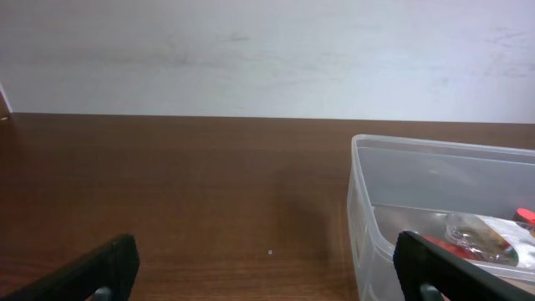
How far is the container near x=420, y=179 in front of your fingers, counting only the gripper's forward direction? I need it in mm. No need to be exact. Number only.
224
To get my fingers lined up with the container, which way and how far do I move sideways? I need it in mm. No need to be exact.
right: 195
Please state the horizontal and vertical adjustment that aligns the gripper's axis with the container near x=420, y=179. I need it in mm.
right: 195 / down: 112
